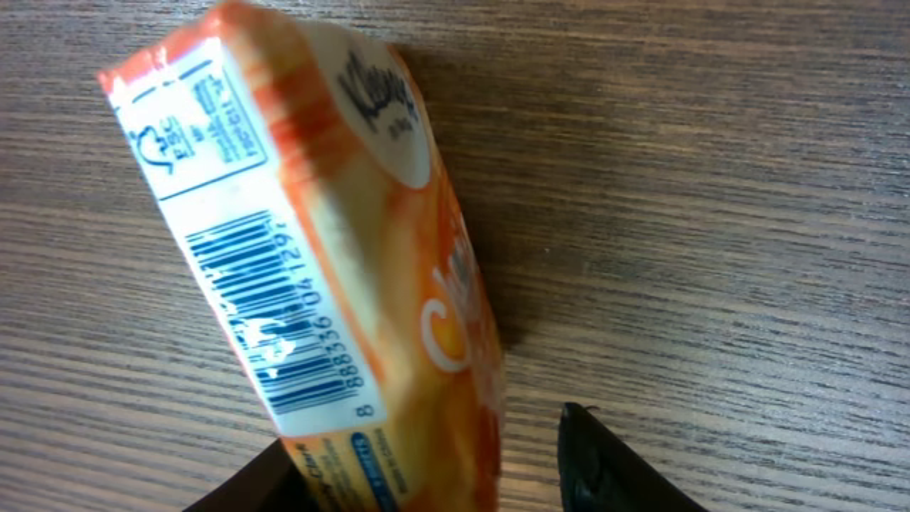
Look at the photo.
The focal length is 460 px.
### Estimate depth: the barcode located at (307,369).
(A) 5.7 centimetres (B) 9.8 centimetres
(A) 5.7 centimetres

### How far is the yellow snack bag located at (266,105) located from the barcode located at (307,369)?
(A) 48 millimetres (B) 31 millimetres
(B) 31 millimetres

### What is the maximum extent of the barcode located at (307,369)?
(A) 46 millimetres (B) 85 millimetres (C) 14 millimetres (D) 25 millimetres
(D) 25 millimetres

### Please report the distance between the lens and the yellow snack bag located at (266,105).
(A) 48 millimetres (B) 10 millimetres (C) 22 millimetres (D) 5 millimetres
(A) 48 millimetres

